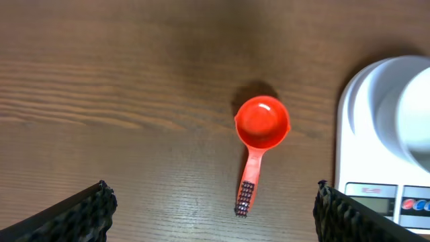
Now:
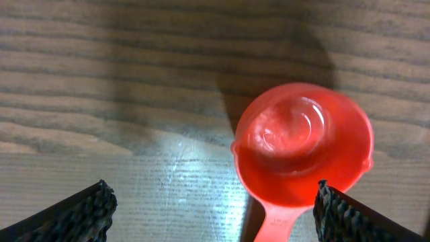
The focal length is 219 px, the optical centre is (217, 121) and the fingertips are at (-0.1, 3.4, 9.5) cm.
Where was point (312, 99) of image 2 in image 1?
[267, 104]
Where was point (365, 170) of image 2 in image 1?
[287, 130]
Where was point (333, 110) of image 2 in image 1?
[275, 109]
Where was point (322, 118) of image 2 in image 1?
[272, 114]
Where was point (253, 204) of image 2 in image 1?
[244, 152]
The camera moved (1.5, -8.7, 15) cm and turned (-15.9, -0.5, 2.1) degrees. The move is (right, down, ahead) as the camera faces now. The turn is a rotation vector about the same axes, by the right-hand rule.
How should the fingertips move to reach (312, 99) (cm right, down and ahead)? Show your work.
Same point in image 1: (267, 104)
Lens distortion: small
Without the rotation = (267, 104) rotated by (15.9, 0.5, -2.1) degrees = (270, 38)
Shift in y = 38 − 99 = -61 px
Pixels from centre = 38 − 121 = -83 px
Depth = (focal length × move down − pixels from centre × move ahead) / shift = (219 × (-8.7) − (-83) × 15) / (-61) = (-1905.3 − (-1245)) / (-61) = -660.3 / (-61) = 10.8 cm
Right of the camera = (x − centre x) × depth / focal length = (312 − 217) × 10.8 / 219 = 4.7 cm
Down from the camera = (y − centre y) × depth / focal length = (99 − 121) × 10.8 / 219 = -1.1 cm
Offset = (right, down, depth) − fingertips = (4.7, -1.1, 10.8) − (-0.1, 3.4, 9.5) = (4.8, -4.5, 1.3) cm
If I closed now, would that point be between the fingertips? no
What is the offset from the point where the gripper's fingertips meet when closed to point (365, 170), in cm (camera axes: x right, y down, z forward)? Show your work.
Same point in image 1: (287, 130)
Lens distortion: small
Without the rotation = (287, 130) rotated by (15.9, 0.5, -2.1) degrees = (290, 65)
Shift in y = 65 − 170 = -105 px
Pixels from centre = 65 − 121 = -56 px
Depth = (focal length × move down − pixels from centre × move ahead) / shift = (219 × (-8.7) − (-56) × 15) / (-105) = (-1905.3 − (-840)) / (-105) = -1065.3 / (-105) = 10.1 cm
Right of the camera = (x − centre x) × depth / focal length = (365 − 217) × 10.1 / 219 = 6.8 cm
Down from the camera = (y − centre y) × depth / focal length = (170 − 121) × 10.1 / 219 = 2.3 cm
Offset = (right, down, depth) − fingertips = (6.8, 2.3, 10.1) − (-0.1, 3.4, 9.5) = (6.9, -1.1, 0.6) cm
If I closed now, would that point be between the fingertips? no
